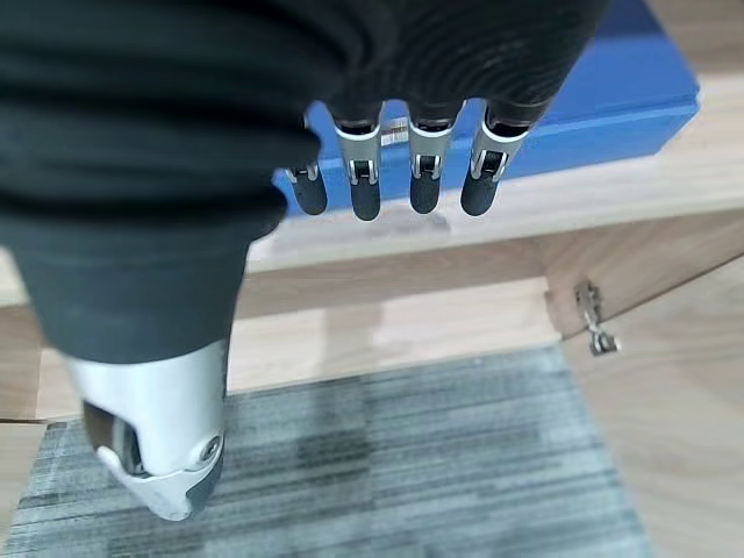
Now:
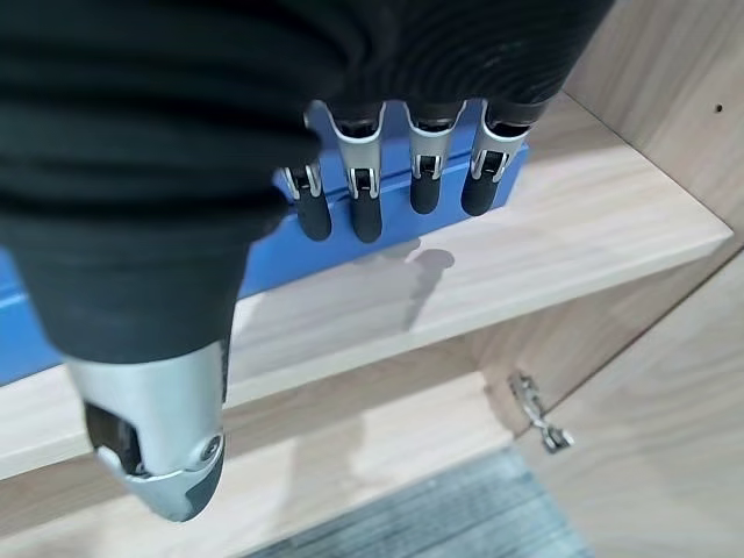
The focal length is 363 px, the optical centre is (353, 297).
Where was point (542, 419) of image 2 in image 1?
[597, 325]
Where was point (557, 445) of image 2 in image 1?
[603, 350]
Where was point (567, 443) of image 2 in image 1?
[615, 348]
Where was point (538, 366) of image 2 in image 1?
[609, 279]
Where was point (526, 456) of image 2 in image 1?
[567, 355]
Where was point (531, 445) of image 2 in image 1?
[577, 347]
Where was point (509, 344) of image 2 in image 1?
[588, 254]
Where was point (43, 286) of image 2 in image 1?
on the gripper
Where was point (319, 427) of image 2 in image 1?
[388, 299]
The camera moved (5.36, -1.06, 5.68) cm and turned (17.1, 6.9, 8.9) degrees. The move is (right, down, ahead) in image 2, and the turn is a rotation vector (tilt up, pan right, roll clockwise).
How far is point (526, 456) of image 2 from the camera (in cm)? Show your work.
Same point in image 1: (567, 355)
Lens distortion: small
Without the rotation = (567, 355) rotated by (-17.1, -6.9, -8.9) degrees = (541, 434)
Parallax in y = 434 - 456 = -22 px
Pixels from centre = 434 - 297 = 137 px
Depth = (focal length * move down - pixels from centre * move ahead) / parallax = (363 * (-1.06) - 137 * 5.68) / (-22) = (-384.78 - 778.16) / (-22) = -1162.94 / (-22) = 52.9 cm
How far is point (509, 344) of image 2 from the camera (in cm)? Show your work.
Same point in image 1: (588, 254)
Lens distortion: small
Without the rotation = (588, 254) rotated by (-17.1, -6.9, -8.9) degrees = (529, 332)
Parallax in x = 529 - 509 = 20 px
Pixels from centre = 529 - 353 = 176 px
Depth = (focal length * move right - pixels from centre * move ahead) / parallax = (363 * 5.36 - 176 * 5.68) / 20 = (1945.68 - 999.68) / 20 = 946 / 20 = 47.3 cm
